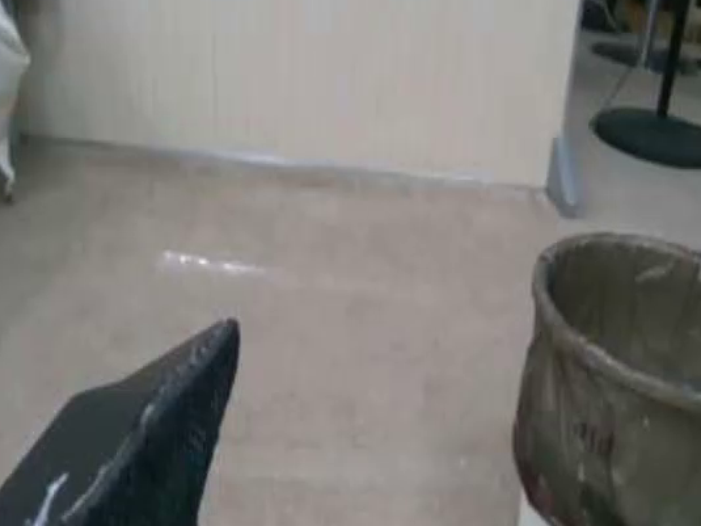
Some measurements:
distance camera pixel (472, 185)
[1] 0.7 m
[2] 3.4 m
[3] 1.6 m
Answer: 3
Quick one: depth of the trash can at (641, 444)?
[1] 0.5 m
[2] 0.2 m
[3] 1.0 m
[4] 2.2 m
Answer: 1
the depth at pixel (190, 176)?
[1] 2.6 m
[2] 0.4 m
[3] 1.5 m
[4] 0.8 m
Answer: 3
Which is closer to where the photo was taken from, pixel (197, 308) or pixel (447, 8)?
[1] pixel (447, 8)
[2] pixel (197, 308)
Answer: 2
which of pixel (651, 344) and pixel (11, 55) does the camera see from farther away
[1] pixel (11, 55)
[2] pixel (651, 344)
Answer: 1
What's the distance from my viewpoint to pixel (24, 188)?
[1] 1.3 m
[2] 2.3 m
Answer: 1
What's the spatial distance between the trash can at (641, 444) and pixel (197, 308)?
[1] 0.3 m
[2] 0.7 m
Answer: 2
